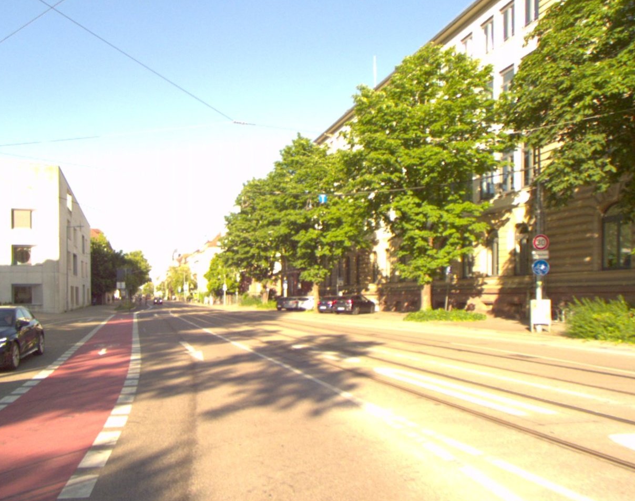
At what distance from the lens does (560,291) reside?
86.6 ft

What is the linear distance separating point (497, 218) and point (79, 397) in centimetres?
2844

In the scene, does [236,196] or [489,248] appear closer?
[489,248]

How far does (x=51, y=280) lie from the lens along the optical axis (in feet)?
131

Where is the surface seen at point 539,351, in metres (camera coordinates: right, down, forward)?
(6.16, 2.99, 15.15)

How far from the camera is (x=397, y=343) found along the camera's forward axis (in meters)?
16.5

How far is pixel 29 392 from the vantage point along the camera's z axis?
25.0 ft

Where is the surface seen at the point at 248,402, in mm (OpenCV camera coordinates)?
(-1128, 2395, 7293)

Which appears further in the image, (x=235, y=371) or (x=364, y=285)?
(x=364, y=285)

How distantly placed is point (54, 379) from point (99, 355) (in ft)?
12.2

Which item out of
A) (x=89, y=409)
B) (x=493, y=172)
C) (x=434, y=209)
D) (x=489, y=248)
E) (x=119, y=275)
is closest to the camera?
(x=89, y=409)

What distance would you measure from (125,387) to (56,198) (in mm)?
39198

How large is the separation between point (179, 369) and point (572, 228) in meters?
22.2

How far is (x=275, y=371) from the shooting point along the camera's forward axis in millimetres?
10114

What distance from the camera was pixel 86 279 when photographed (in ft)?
195

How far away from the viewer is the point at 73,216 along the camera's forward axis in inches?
1948

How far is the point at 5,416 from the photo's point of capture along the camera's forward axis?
6.05 meters

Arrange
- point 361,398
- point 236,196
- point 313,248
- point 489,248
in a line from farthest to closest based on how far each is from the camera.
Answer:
point 236,196 → point 313,248 → point 489,248 → point 361,398

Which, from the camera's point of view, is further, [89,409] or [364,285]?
[364,285]

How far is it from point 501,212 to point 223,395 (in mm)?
26739

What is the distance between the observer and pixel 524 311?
94.3 ft

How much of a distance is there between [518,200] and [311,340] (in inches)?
715

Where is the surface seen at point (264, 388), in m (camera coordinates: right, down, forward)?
(-1.01, 2.47, 8.35)
